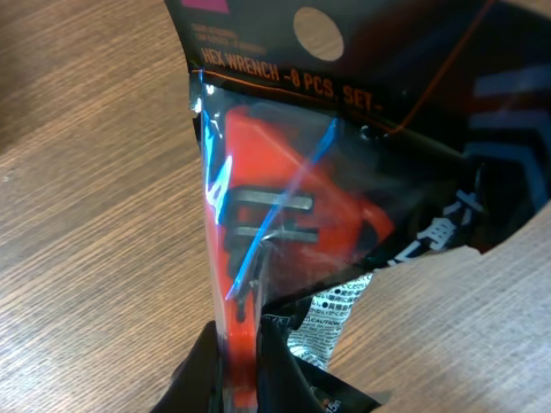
<question>Quick one: depth of point (x=53, y=96) in mm? Return JSON.</question>
<answer>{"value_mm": 216}</answer>
<question>does point (x=406, y=288) exceed 500 mm in distance from the camera
Return JSON.</question>
<answer>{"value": false}</answer>
<question>Give me the depth of point (x=196, y=304). Measure in mm. Return JSON.</question>
<answer>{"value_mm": 218}</answer>
<question>Estimate the camera's range to point (x=124, y=257). Measure in mm. Return JSON.</question>
<answer>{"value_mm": 214}</answer>
<question>Relative to the camera, is point (x=204, y=311) nearer than point (x=543, y=291)? Return JSON.</question>
<answer>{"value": true}</answer>
<question>What's the camera depth reading for point (x=176, y=65) in mm? Return JSON.</question>
<answer>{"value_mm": 232}</answer>
